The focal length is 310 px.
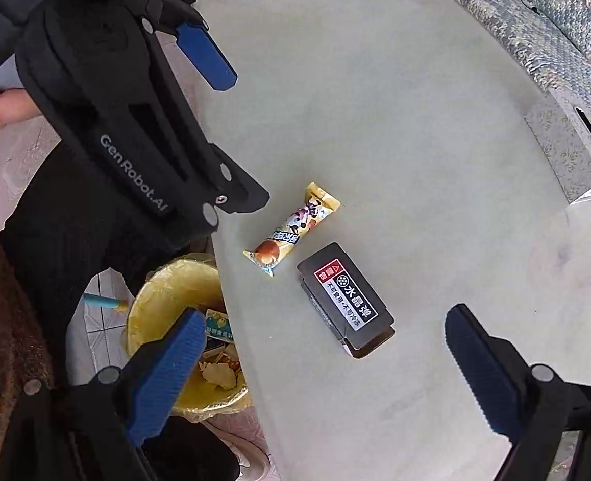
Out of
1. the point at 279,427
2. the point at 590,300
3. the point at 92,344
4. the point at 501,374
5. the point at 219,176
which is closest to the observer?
the point at 501,374

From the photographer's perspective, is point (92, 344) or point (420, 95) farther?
point (92, 344)

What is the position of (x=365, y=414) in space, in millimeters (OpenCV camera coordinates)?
(64, 174, 273)

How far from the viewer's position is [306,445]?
0.860ft

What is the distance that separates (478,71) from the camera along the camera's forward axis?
0.462m

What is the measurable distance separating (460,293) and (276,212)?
0.748 feet

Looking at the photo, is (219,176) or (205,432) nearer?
(219,176)

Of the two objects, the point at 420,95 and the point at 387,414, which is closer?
the point at 387,414

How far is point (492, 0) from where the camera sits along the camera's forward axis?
29.27 inches

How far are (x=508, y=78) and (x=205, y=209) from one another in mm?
662

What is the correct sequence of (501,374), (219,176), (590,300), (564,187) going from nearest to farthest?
(501,374) < (219,176) < (590,300) < (564,187)

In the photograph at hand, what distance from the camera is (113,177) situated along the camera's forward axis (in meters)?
0.088

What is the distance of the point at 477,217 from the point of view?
0.350m

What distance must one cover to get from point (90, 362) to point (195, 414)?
24.0cm

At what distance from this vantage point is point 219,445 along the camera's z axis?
57.3 cm

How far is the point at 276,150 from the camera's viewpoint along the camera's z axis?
0.381 meters

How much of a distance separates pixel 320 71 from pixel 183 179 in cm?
42.3

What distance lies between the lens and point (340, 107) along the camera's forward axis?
1.342 feet

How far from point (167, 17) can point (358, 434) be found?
36.0 cm

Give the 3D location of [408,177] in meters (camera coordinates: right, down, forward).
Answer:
(0.140, -0.079, 0.368)

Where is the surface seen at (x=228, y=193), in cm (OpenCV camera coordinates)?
(-2.5, -1.7, 11.6)

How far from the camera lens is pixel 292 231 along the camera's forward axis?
0.314m

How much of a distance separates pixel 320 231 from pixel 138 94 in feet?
0.916
